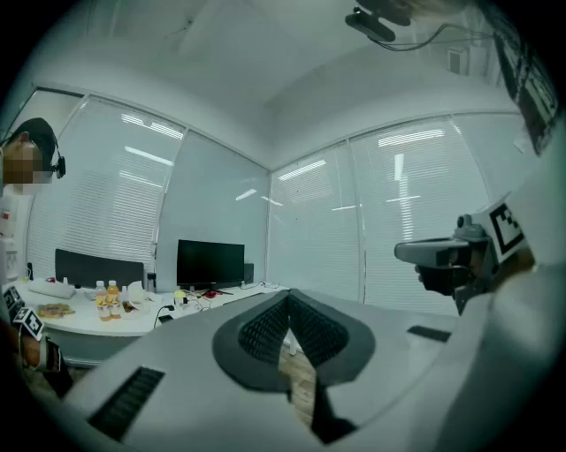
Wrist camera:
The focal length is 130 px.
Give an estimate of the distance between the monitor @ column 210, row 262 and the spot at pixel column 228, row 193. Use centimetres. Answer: Approx. 79.7 cm
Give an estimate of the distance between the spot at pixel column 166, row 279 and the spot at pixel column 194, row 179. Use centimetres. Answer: Approx. 97.2 cm
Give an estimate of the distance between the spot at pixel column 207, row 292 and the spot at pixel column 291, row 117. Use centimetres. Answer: Approx. 280.4 cm
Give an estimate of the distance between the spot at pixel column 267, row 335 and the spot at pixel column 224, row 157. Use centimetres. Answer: Approx. 178.5 cm
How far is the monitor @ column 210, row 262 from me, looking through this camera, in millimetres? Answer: Approx. 1062 mm
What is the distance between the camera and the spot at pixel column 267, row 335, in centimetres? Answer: Approx. 7.5 cm
